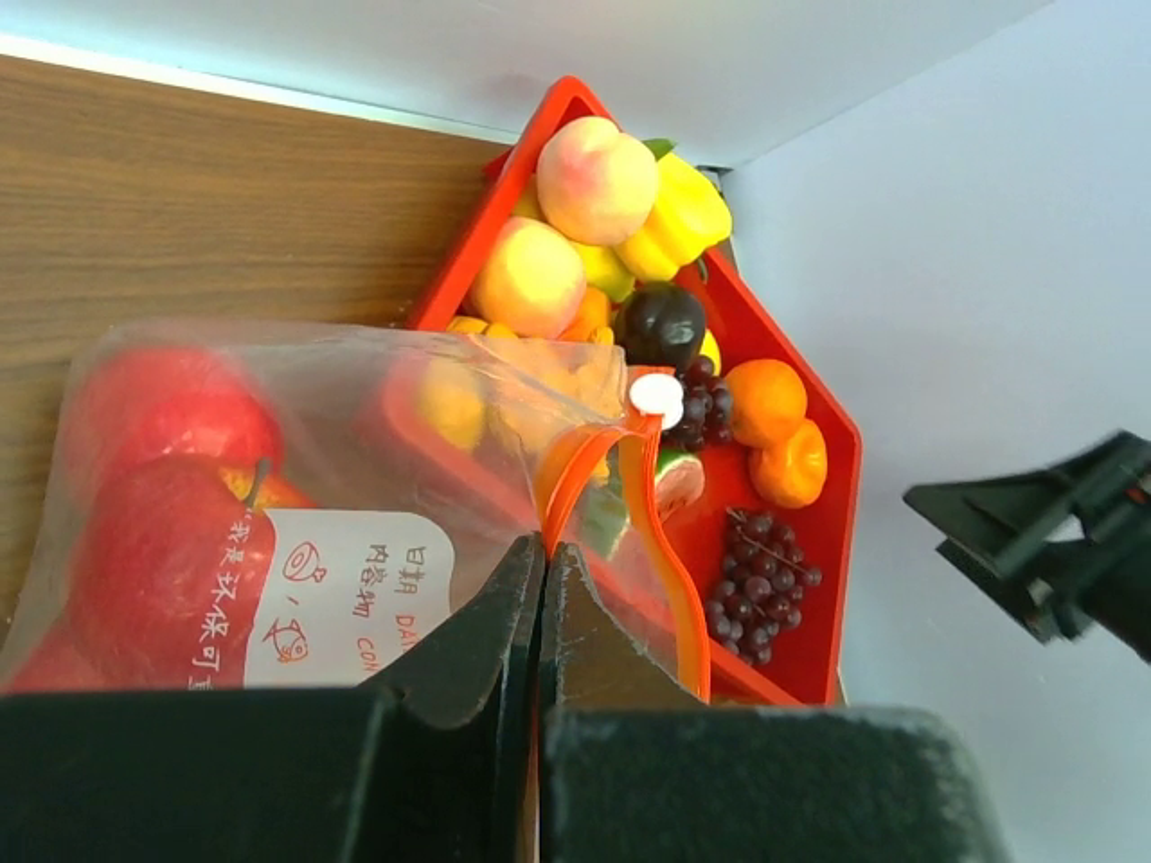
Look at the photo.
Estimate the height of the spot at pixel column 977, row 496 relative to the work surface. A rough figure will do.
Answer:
~0.23 meters.
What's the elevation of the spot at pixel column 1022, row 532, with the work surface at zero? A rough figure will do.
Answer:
~0.26 meters.
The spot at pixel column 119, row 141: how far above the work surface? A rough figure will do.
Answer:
~0.00 meters.
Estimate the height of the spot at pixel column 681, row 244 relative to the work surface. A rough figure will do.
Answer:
~0.11 meters.
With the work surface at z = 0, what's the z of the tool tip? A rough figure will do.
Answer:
~0.25 meters.
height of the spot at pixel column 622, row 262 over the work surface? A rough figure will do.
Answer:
~0.07 meters.
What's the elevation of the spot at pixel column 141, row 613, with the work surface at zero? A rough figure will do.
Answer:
~0.11 meters.
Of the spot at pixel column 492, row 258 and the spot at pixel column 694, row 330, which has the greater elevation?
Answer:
The spot at pixel column 694, row 330.
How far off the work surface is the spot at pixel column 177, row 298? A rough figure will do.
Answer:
~0.00 meters.
